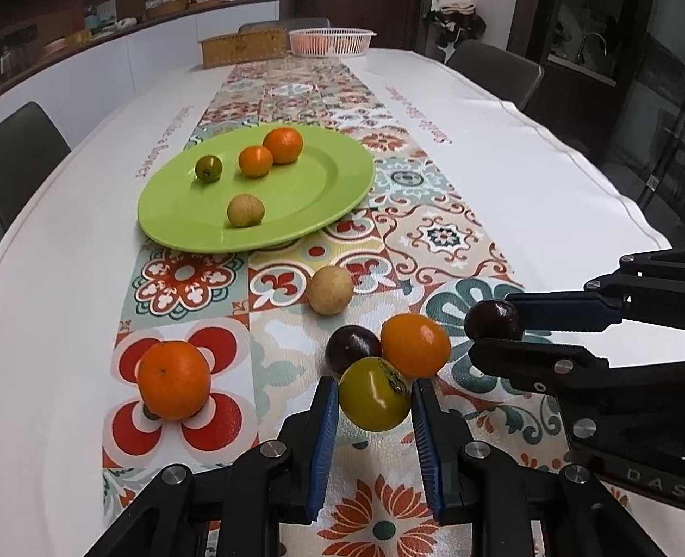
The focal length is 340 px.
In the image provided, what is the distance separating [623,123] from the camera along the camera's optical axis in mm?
902

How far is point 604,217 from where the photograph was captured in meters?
0.30

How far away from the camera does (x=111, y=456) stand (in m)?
0.14

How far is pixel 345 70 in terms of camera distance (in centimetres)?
67.8

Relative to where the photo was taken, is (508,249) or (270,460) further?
(508,249)

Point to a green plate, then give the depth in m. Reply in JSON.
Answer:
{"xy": [324, 189], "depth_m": 0.286}

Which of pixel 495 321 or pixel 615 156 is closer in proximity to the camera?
pixel 495 321

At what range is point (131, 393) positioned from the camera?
163 millimetres

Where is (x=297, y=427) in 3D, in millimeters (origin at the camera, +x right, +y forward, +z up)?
(-14, 91, -43)

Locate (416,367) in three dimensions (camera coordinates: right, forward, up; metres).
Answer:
(0.036, 0.157, -0.044)

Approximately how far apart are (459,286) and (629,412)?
0.16 m

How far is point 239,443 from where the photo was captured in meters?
0.15

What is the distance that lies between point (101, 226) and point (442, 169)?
1.195 feet

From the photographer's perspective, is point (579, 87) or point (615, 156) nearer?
point (615, 156)

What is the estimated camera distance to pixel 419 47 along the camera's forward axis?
1893 mm

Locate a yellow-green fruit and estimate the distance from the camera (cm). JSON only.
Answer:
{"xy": [373, 394], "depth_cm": 11.3}

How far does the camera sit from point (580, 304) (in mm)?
116

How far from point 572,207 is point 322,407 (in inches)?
14.08

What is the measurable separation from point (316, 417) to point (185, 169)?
1.009 feet

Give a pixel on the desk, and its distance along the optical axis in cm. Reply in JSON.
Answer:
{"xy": [542, 161], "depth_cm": 38.3}
